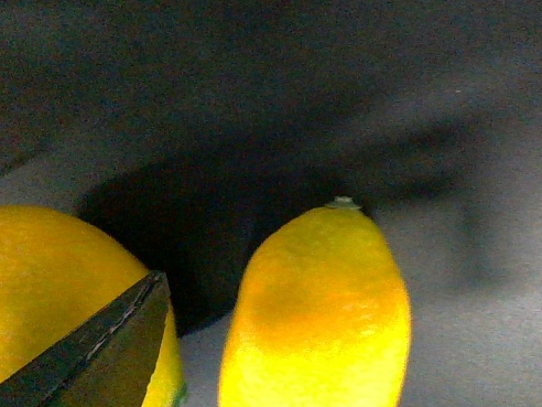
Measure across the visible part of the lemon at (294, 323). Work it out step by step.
Real size ≈ 4.8 cm
Endpoints: (231, 323), (410, 323)
Apparent size = 410 − 231 = 179 px
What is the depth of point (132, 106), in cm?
16.6
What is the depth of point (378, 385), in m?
0.107
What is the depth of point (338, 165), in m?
0.156
